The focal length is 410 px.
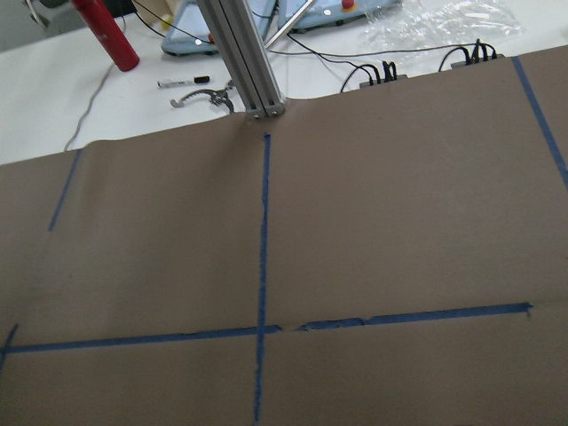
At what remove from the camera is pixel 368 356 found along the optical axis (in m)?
0.46

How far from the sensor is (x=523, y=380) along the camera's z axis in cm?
41.0

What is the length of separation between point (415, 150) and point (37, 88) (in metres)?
1.15

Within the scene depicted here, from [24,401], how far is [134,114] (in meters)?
0.67

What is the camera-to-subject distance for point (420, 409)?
1.384 feet

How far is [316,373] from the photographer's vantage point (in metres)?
0.47

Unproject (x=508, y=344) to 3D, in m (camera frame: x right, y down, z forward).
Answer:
(0.235, 0.140, 0.431)

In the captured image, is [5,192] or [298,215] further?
[5,192]

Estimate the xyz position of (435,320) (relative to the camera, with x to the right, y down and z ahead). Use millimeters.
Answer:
(170, 124, 464)

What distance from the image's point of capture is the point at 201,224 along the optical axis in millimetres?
633

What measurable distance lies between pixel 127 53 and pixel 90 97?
0.503 feet

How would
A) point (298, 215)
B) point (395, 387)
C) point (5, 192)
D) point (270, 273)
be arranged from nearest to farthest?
point (395, 387) < point (270, 273) < point (298, 215) < point (5, 192)

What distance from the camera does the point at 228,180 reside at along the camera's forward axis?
0.67 metres

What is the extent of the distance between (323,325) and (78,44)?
125.2 centimetres

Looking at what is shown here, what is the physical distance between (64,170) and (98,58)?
568 mm

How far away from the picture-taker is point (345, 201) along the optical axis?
58.3cm

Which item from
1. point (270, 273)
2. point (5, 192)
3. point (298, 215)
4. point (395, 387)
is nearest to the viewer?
point (395, 387)

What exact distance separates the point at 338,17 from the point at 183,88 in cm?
40.5

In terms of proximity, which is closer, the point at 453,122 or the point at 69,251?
the point at 453,122

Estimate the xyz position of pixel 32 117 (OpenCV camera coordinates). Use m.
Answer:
(-0.699, -0.260, 1.132)

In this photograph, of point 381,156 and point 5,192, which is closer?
point 381,156

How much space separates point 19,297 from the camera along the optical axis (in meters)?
0.66

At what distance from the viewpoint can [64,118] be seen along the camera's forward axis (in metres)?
1.08
